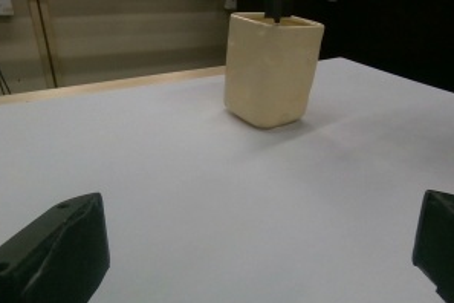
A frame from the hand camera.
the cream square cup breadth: 9.4 centimetres
